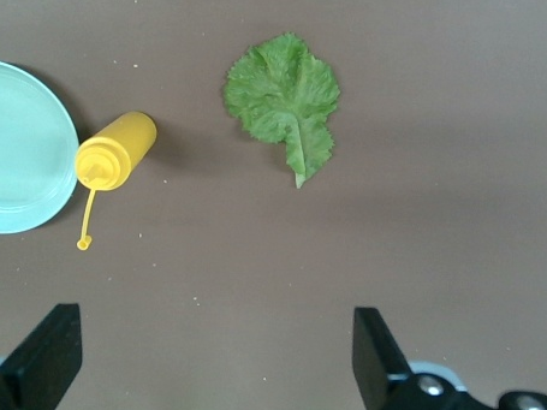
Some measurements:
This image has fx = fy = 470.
1. Swiping on a touchscreen showing this image from the yellow squeeze bottle @ (108,158) straight over to the green lettuce leaf, would the swipe go right or left? Format: JSON
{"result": "right"}
2. Were the yellow squeeze bottle @ (108,158) dragged directly toward the gripper, would it drift right or left in this view? Format: JSON
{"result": "right"}
